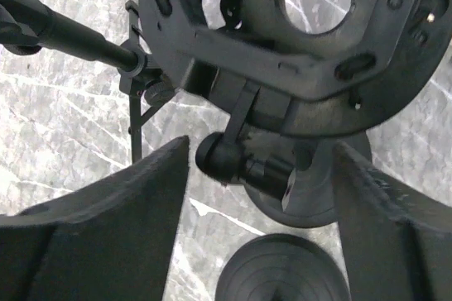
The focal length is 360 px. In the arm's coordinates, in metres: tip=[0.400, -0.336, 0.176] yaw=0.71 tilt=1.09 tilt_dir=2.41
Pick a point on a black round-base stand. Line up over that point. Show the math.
Black round-base stand: pixel (279, 269)
Where the gripper would land: (260, 146)
Error right in the picture ≈ -0.026 m (measured in the arm's xy plane; from this camera angle, the point appears right of the landing spot)
Error up in the picture ≈ -0.086 m
Picture right, in the arm's axes = (cos(yaw), sin(yaw)) = (cos(0.71), sin(0.71)) = (0.758, 0.652)
Picture up, in the arm's axes = (-sin(yaw), cos(yaw)) = (-0.652, 0.758)
Move = error right · picture right + error up · picture up = -0.026 · (0.758, 0.652) + (-0.086) · (-0.652, 0.758) = (0.036, -0.082) m
New position = tip + move = (0.400, -0.336) + (0.036, -0.082) = (0.436, -0.418) m
Distance to move = √(0.036² + (-0.082)²) = 0.090 m
Already lined up (within 0.02 m)? 0.090 ≥ 0.02, so no
